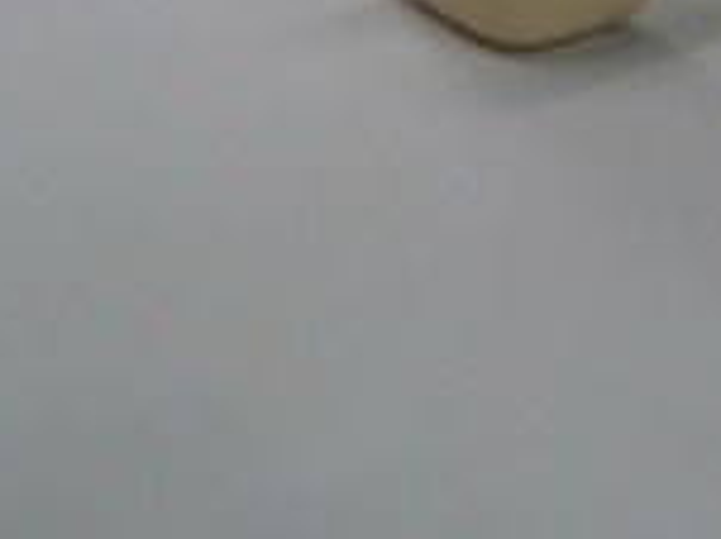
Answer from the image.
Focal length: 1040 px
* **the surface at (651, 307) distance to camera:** 280 millimetres
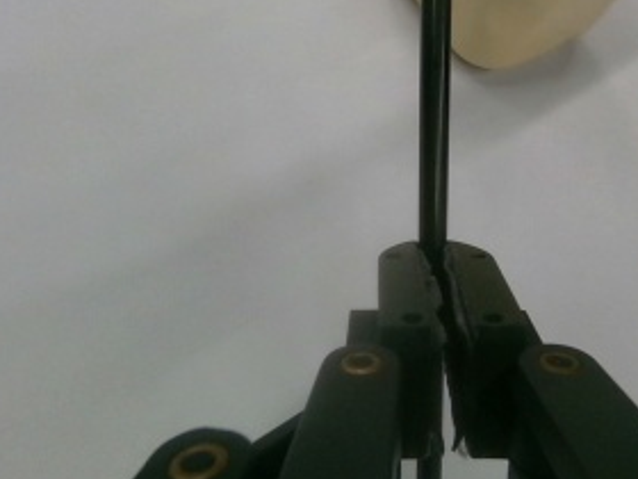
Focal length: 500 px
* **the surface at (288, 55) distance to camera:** 194 millimetres
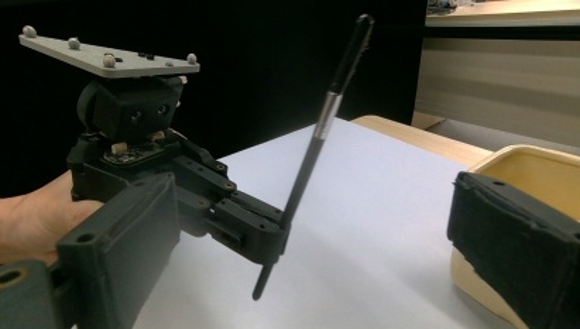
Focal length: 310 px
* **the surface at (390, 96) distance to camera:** 1306 millimetres
